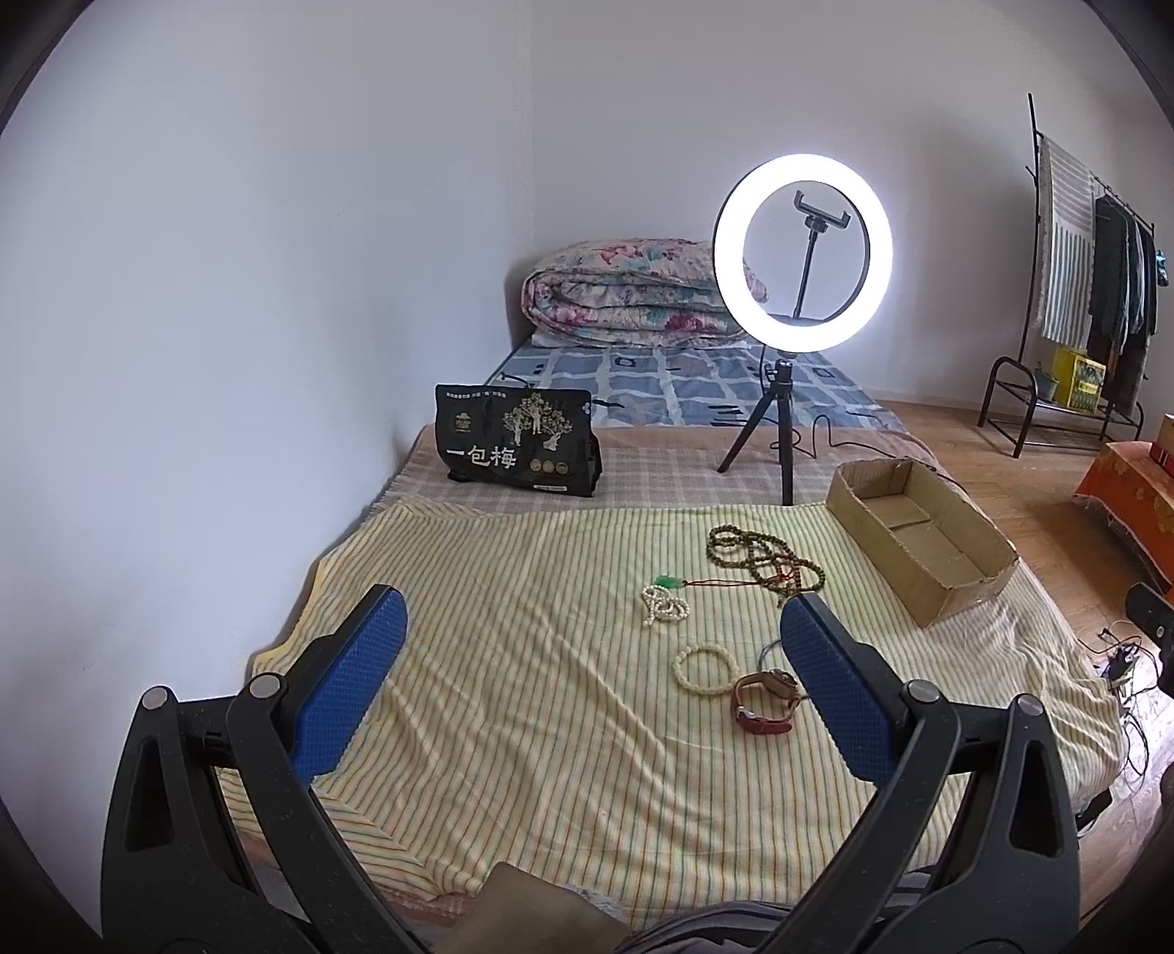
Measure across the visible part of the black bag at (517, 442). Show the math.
Actual size: about 13.8 cm
Endpoints: (516, 486), (520, 388)
Size in the image = sqrt((520 - 516)^2 + (486 - 388)^2) = 98 px
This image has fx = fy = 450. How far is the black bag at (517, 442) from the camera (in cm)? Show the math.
Distance = focal length * actual size / size in the image = 450 * 13.8 / 98 = 63.4 cm
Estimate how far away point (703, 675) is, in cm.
36.7
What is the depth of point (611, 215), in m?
1.56
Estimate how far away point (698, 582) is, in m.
0.47
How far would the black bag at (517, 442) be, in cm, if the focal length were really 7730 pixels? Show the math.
Distance = focal length * actual size / size in the image = 7730 * 13.8 / 98 = 1088.5 cm
